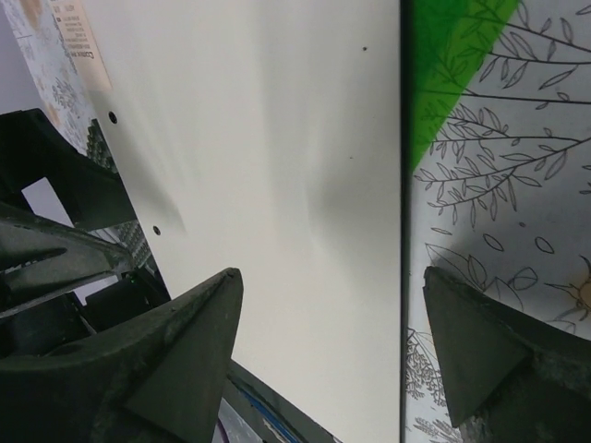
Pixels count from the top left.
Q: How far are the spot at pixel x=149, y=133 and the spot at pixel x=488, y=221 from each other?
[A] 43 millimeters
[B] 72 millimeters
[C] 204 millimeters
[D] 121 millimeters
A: [C]
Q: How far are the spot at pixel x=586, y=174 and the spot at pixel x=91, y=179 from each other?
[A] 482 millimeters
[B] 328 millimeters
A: [B]
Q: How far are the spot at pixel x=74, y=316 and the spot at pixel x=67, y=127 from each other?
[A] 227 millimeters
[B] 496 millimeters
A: [A]
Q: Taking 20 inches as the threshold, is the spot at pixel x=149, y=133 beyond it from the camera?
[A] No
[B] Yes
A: [A]
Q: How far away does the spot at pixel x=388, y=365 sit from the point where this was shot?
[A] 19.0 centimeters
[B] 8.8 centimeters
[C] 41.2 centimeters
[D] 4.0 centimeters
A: [A]
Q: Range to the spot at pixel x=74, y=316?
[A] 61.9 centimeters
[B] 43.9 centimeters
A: [B]
